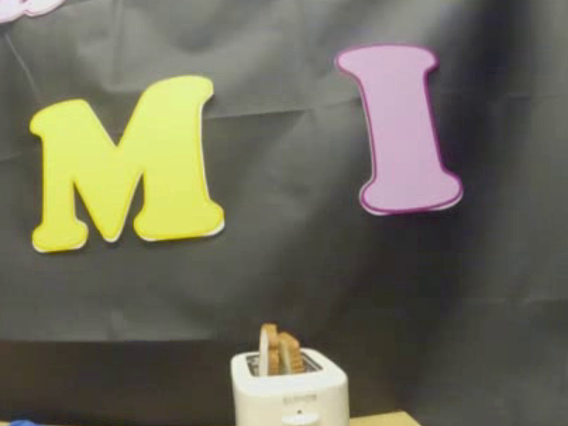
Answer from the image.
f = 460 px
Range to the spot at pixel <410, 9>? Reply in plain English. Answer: That's 680 millimeters.
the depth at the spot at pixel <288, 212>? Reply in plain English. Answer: 647 millimeters or so.
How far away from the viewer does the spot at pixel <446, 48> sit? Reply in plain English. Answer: About 647 millimeters from the camera.
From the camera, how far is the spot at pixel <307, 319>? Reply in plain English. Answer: I'd estimate 630 millimeters.
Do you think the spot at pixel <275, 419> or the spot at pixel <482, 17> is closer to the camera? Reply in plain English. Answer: The spot at pixel <275, 419> is closest.
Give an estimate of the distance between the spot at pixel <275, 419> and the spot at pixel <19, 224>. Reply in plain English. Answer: Close to 571 millimeters.
